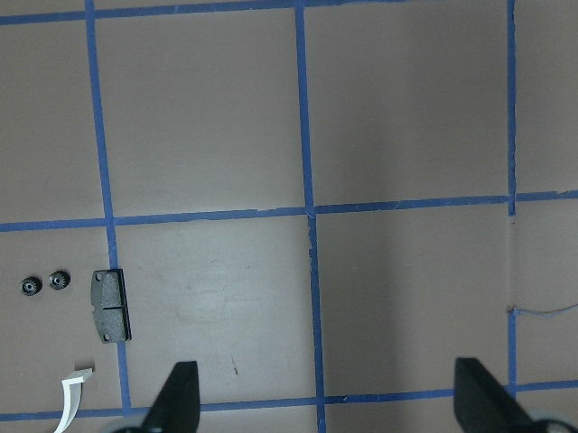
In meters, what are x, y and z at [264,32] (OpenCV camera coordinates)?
(-0.031, -0.214, 0.481)

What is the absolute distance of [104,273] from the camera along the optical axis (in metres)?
0.497

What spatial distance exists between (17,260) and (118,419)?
9.09 inches

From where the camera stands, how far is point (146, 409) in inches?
20.49

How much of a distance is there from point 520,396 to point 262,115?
47.4 cm

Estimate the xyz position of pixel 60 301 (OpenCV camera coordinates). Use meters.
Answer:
(-0.279, 0.101, 0.506)

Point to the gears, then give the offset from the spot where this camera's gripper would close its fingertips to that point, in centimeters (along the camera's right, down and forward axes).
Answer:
[31,286], offset (-32.3, 2.4, 33.8)

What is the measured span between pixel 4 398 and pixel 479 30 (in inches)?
28.49

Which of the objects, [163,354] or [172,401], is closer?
[172,401]

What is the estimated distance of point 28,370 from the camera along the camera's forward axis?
513 mm

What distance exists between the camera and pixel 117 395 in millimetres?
518

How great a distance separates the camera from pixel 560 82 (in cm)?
49.0

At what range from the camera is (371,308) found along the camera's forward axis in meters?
0.512

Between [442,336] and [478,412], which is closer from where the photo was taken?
[478,412]

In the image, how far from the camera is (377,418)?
525 mm

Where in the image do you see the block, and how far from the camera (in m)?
(111, 307), 0.498 m

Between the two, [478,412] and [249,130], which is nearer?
[478,412]

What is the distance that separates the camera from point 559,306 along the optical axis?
51.6cm

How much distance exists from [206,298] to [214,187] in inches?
5.31
